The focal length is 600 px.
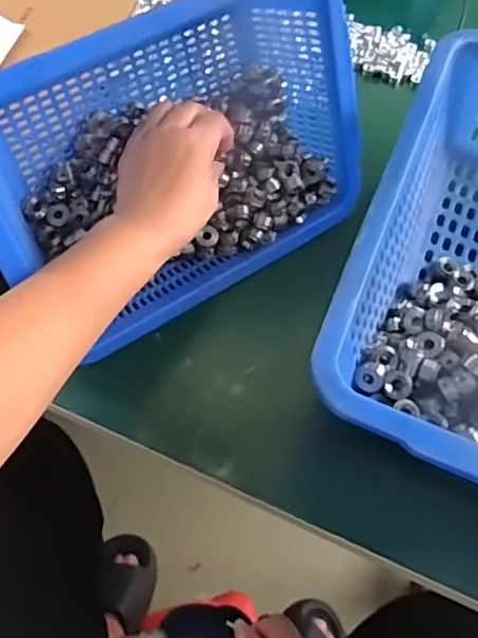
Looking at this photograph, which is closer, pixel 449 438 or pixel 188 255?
pixel 449 438

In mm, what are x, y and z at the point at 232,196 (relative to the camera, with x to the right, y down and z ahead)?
(-6, -109, 521)

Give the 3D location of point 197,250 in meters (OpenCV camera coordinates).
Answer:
(-0.037, -0.061, 0.523)

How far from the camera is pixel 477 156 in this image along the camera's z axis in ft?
1.810

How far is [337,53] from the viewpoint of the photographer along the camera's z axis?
0.455m

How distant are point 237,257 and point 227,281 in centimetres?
2.2

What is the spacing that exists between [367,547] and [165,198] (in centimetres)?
29.0

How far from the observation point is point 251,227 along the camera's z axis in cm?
51.7

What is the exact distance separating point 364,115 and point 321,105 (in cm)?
18.3

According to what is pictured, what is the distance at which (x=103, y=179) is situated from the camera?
1.622ft

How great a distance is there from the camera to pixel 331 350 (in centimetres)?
37.4

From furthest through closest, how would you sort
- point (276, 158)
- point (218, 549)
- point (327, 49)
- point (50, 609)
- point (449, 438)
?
point (218, 549) → point (50, 609) → point (276, 158) → point (327, 49) → point (449, 438)

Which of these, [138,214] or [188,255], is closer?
[138,214]

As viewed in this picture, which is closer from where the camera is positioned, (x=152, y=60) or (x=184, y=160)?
(x=184, y=160)

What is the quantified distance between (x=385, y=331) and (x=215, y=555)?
75.8 centimetres

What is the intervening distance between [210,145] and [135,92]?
0.102m

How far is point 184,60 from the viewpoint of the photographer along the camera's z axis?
19.22 inches

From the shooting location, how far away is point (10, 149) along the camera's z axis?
44.8 centimetres

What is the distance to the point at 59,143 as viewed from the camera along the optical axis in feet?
1.540

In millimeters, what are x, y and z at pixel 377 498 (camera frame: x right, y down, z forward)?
(102, 131, 465)

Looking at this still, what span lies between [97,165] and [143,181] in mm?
84

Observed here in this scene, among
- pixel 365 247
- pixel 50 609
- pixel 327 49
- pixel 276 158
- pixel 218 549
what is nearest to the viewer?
pixel 365 247

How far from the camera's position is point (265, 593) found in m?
1.077
